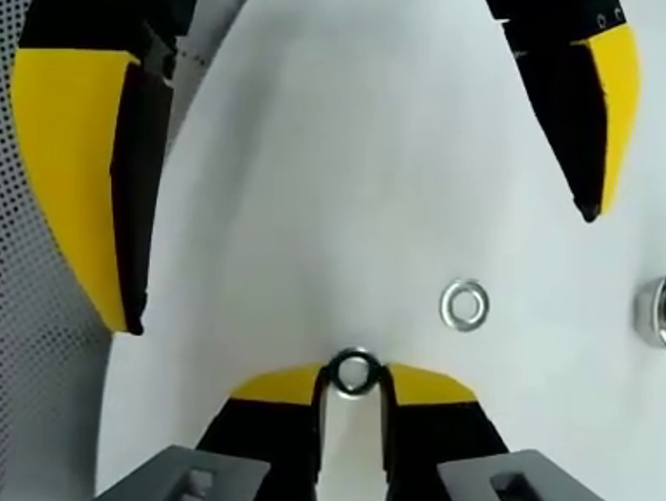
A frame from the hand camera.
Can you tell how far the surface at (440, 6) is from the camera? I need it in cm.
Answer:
approx. 15.7 cm
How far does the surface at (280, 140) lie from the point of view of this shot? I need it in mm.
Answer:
approx. 145 mm
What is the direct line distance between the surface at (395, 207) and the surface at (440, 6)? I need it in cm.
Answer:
approx. 11.8 cm
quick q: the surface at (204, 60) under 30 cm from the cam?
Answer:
yes
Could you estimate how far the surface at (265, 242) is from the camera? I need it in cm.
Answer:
approx. 13.7 cm
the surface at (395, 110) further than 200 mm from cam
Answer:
no
